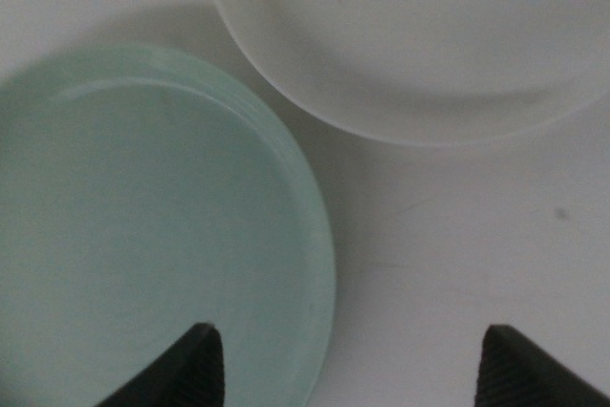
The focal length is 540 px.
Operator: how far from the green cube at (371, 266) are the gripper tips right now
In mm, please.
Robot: There isn't a green cube in this view.
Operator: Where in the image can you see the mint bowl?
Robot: (116, 242)
